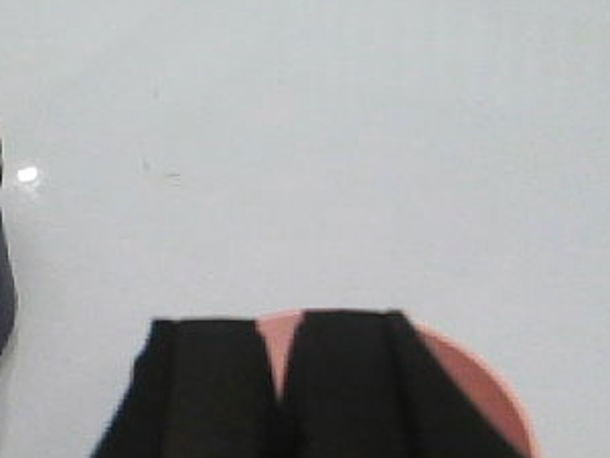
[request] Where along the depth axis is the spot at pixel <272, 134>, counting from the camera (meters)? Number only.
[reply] 0.628
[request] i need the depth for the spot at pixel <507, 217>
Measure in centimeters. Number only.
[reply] 55.1
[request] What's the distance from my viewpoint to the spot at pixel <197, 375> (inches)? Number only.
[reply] 4.1
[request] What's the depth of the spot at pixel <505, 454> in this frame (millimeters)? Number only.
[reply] 90
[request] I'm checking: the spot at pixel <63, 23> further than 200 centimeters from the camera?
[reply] No.
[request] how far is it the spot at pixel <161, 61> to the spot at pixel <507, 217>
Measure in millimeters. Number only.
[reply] 298
